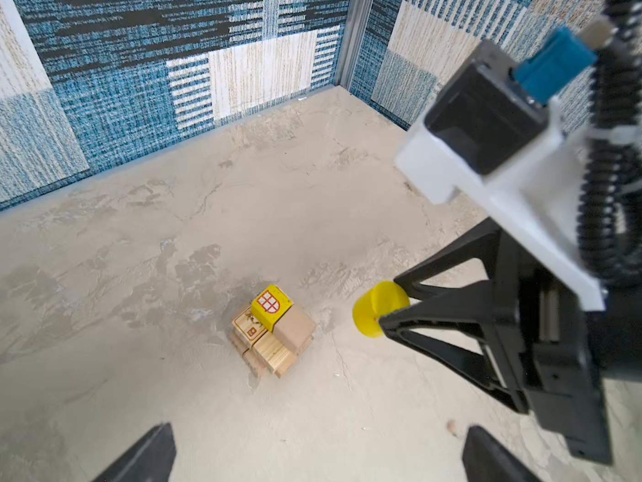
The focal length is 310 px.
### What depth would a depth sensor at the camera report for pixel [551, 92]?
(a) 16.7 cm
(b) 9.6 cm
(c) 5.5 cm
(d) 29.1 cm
(b)

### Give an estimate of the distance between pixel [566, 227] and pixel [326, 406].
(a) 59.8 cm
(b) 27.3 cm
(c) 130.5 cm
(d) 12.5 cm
(b)

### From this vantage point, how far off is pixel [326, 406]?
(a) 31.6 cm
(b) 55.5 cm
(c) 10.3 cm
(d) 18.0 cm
(a)

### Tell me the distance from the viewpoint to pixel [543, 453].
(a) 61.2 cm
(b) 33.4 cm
(b)

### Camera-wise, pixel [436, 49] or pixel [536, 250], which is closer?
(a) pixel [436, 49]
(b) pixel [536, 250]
(b)

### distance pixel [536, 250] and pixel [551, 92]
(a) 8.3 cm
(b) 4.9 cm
(b)

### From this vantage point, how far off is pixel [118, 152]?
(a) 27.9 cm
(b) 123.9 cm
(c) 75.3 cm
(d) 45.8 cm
(d)

